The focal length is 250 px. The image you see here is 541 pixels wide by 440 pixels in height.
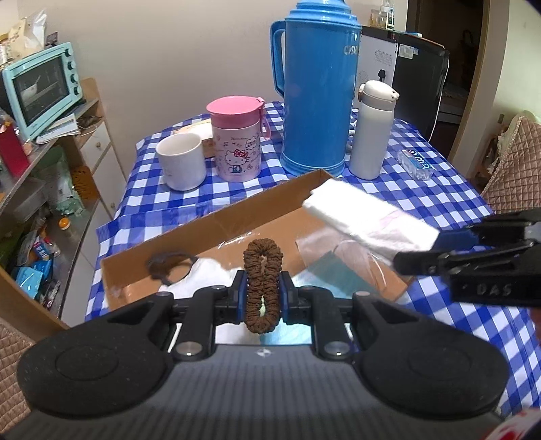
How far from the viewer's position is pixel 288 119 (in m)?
0.425

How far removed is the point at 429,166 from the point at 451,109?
3.444 metres

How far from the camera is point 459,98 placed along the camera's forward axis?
2.486 m

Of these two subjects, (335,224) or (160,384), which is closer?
(160,384)

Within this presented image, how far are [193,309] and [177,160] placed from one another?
1.157 feet

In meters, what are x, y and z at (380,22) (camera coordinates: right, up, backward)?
(0.506, 0.827, -0.760)

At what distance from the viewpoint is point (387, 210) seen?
0.199 meters

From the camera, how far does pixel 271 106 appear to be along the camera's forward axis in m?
0.730

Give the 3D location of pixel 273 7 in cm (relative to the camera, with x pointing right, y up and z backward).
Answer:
(4.5, 85.9, -78.7)

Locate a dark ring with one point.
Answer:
(167, 265)

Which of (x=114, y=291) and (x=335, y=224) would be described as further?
(x=114, y=291)

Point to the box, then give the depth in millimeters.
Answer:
(189, 233), 310 millimeters

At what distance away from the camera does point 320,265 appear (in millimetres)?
278

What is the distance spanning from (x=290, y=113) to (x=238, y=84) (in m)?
0.750

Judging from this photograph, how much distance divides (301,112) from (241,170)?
0.480ft

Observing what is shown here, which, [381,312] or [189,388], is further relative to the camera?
[381,312]

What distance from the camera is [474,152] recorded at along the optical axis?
1.465m

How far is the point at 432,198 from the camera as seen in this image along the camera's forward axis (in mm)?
427

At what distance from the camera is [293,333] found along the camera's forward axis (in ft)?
0.756

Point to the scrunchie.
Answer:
(263, 280)
